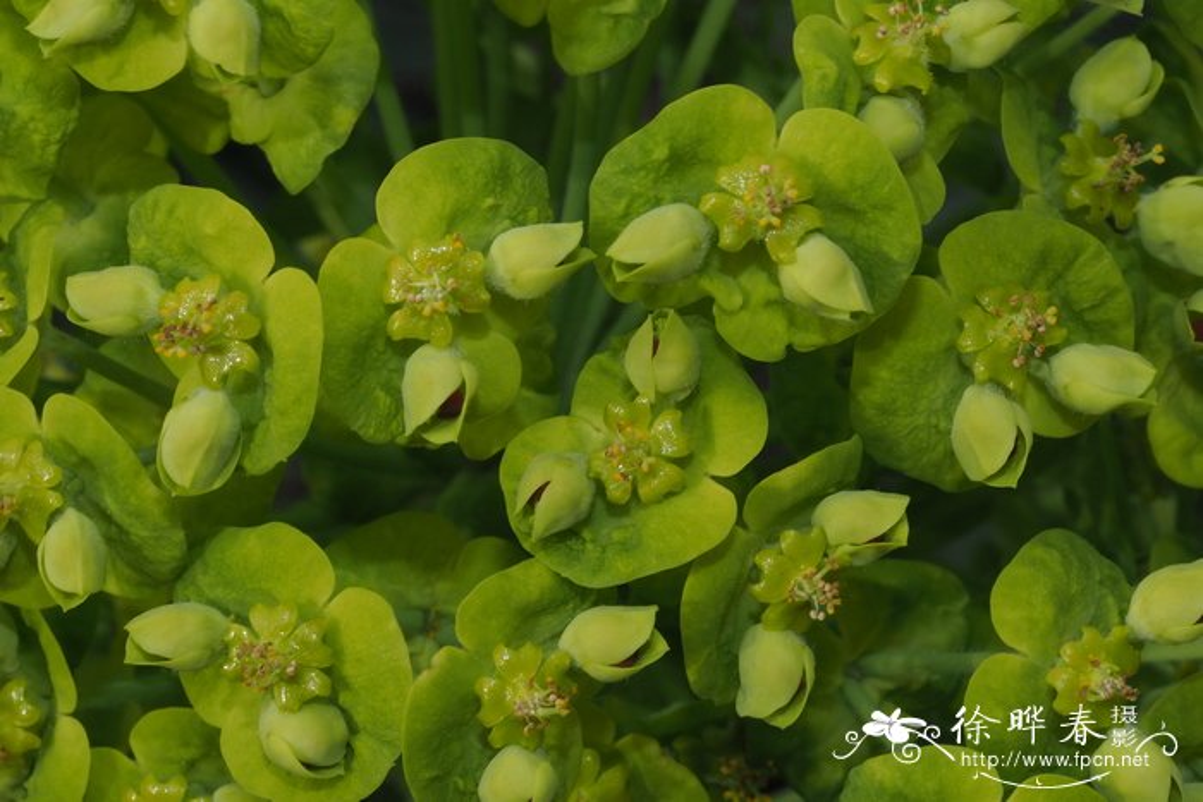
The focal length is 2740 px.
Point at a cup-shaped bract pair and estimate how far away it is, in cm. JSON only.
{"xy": [755, 220], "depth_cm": 17.2}
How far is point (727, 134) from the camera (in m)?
0.176
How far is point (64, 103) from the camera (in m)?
0.179
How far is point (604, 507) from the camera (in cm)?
17.7
